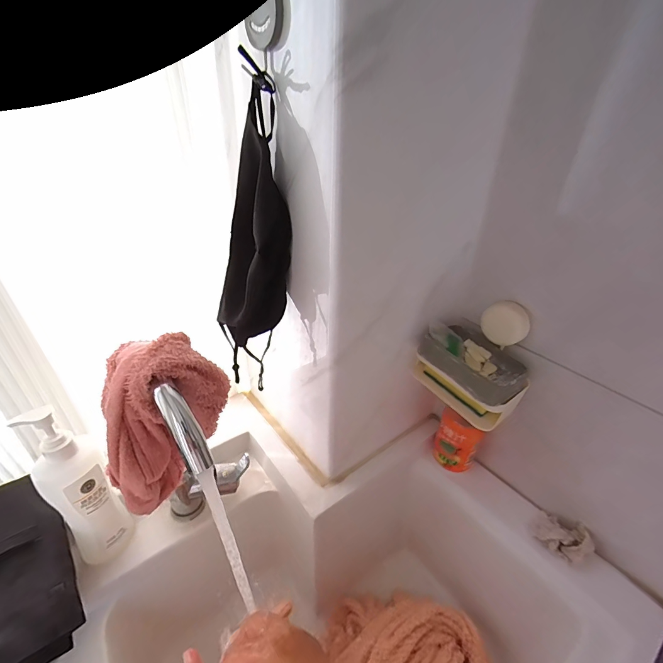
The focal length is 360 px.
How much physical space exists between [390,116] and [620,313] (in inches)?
15.26

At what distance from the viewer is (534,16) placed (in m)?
0.35

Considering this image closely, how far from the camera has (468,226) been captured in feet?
1.55

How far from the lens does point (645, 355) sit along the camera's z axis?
35.7 cm

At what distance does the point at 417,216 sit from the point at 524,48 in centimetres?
20.8

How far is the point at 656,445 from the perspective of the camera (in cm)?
37.7

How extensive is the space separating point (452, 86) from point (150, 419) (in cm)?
51.2

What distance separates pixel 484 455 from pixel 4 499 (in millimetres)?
642

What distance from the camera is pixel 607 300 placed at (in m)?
0.36

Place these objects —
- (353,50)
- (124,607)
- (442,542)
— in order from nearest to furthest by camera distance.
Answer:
(353,50)
(124,607)
(442,542)

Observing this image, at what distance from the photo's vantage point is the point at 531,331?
443mm

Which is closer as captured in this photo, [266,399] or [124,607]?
[124,607]

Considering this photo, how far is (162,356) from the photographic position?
0.983 ft

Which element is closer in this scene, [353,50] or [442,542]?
[353,50]

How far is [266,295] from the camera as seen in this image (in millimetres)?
411

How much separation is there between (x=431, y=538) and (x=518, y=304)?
44.4 centimetres

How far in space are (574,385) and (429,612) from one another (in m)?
0.36

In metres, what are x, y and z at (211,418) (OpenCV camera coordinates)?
(-0.118, 0.086, 0.349)

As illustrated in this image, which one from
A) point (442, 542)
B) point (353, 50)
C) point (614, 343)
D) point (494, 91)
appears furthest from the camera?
point (442, 542)

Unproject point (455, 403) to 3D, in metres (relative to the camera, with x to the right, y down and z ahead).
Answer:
(0.163, 0.094, 0.467)

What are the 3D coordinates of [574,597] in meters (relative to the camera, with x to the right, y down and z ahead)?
(0.289, 0.316, 0.422)

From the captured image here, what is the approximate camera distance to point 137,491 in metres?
0.32

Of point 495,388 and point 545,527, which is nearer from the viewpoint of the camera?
point 495,388
